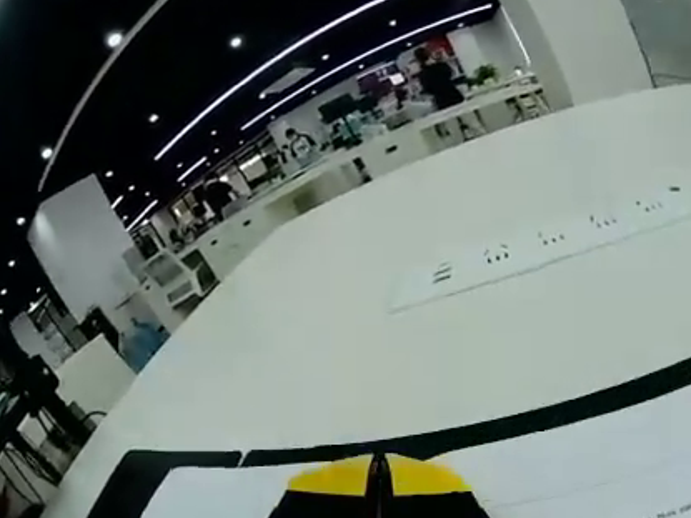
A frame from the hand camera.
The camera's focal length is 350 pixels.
I want the one farther from the camera, pixel x=240, y=315 or pixel x=472, y=209.
Pixel x=240, y=315
Which is farther away in this picture, pixel x=393, y=342 or pixel x=368, y=252?
Pixel x=368, y=252
camera to pixel x=352, y=129 longer than camera to pixel x=605, y=207? (yes/no)
Yes
What's the camera depth reading for pixel x=560, y=342?
13.4 cm
Roughly how far is pixel x=368, y=252 from pixel x=240, y=315 in the actual scene?
17.9 cm
How far apart are pixel x=605, y=207 and pixel x=560, y=342 in real space, point to point?
14.6 cm
Measure how far pixel x=472, y=209 and pixel x=393, y=342 are from each other.
19.6 cm
